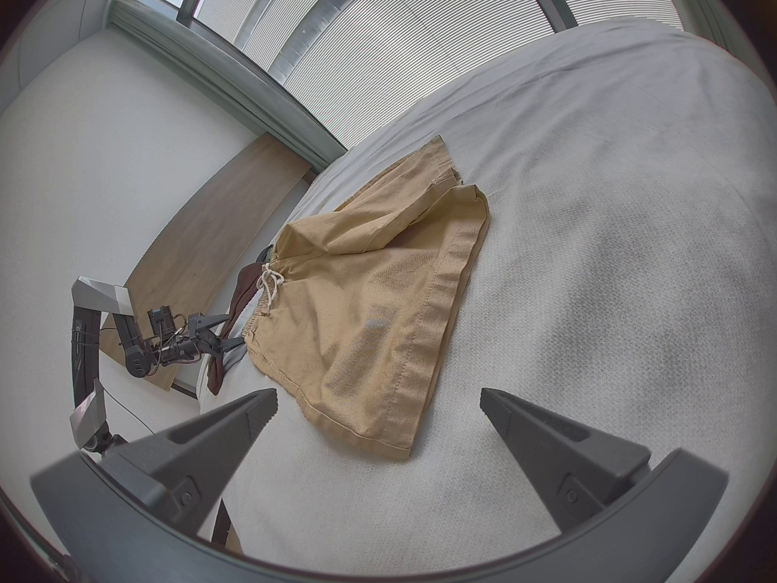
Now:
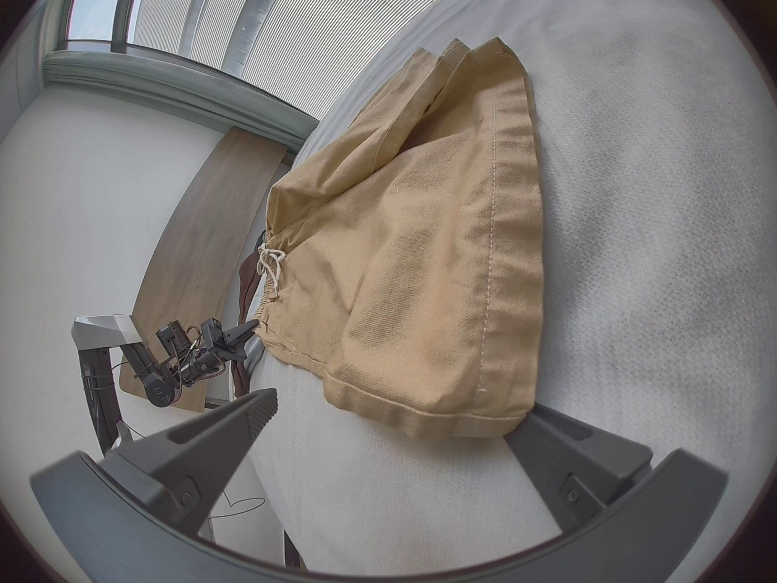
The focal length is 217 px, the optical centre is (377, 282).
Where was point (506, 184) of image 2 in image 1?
[427, 319]
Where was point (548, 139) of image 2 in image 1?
[471, 284]
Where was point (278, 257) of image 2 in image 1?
[277, 279]
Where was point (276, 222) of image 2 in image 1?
[283, 250]
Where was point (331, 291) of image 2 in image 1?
[313, 331]
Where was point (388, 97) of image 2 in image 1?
[397, 179]
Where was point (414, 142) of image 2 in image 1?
[398, 242]
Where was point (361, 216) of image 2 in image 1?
[349, 282]
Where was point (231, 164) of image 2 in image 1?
[256, 167]
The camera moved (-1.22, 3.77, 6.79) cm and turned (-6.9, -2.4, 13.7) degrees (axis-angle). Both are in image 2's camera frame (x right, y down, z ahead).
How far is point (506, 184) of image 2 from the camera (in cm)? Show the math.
Match in image 1: (427, 319)
Lens distortion: too large to triangulate
Estimated depth ≈ 8.0 cm
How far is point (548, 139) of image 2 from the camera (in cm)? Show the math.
Match in image 1: (471, 284)
Lens distortion: too large to triangulate
Estimated depth ≈ 7.7 cm
